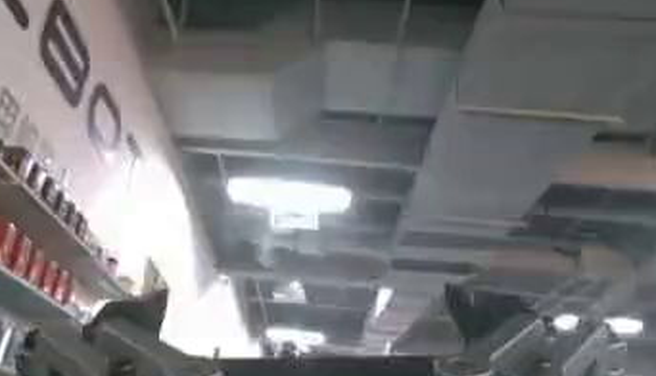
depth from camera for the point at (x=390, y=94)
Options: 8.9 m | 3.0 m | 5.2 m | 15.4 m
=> 5.2 m
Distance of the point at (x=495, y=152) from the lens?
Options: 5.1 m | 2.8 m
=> 5.1 m
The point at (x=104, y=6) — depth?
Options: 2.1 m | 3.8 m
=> 3.8 m
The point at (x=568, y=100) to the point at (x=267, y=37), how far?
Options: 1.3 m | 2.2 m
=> 2.2 m
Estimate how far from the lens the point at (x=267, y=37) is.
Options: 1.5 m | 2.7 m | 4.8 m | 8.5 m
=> 4.8 m
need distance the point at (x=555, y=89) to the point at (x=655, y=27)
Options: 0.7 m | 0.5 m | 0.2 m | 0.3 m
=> 0.7 m
